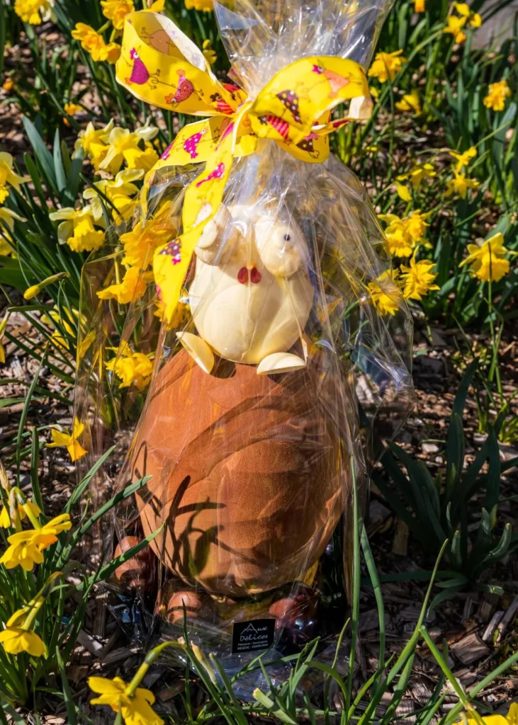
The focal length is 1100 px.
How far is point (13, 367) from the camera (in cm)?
122.8
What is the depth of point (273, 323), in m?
0.826
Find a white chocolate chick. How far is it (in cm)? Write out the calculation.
Position in the image: (249, 292)
Edges: (244, 362), (256, 214)
Apparent size = √((256 - 244)² + (362 - 214)²) = 148 px
Real size ≈ 11.1 cm
Depth = focal length × real size / apparent size = 1100 × 11.1 / 148 = 82.5 cm
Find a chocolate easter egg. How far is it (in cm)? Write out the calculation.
Position in the image: (240, 472)
Edges: (232, 594), (246, 365)
Apparent size = √((246 - 232)² + (594 - 365)²) = 229 px
Real size ≈ 17.9 cm
Depth = focal length × real size / apparent size = 1100 × 17.9 / 229 = 86.0 cm
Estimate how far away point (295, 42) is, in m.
0.818
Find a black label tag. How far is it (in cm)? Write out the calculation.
Position in the image: (252, 635)
Edges: (232, 642), (274, 628)
Apparent size = √((274 - 232)² + (642 - 628)²) = 44 px
Real size ≈ 3.7 cm
Depth = focal length × real size / apparent size = 1100 × 3.7 / 44 = 92.5 cm
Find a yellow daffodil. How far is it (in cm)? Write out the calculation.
Position in the image: (149, 238)
Edges: (124, 263), (171, 216)
Apparent size = √((171 - 124)² + (263 - 216)²) = 66 px
Real size ≈ 5.3 cm
Depth = focal length × real size / apparent size = 1100 × 5.3 / 66 = 88.3 cm
